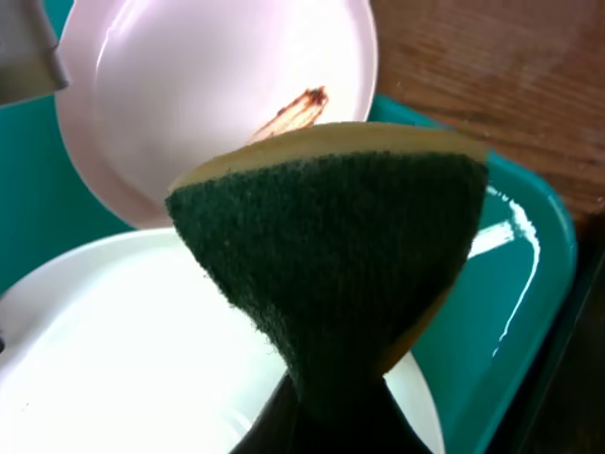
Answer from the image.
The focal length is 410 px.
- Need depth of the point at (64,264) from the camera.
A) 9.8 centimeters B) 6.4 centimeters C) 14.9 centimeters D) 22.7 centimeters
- C
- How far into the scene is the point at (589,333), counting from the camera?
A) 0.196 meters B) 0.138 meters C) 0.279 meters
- A
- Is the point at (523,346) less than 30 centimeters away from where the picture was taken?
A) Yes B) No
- A
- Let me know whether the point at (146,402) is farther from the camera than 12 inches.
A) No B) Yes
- A
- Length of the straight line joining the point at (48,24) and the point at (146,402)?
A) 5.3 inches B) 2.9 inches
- A
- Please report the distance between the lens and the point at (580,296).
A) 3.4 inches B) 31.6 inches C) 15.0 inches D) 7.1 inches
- D
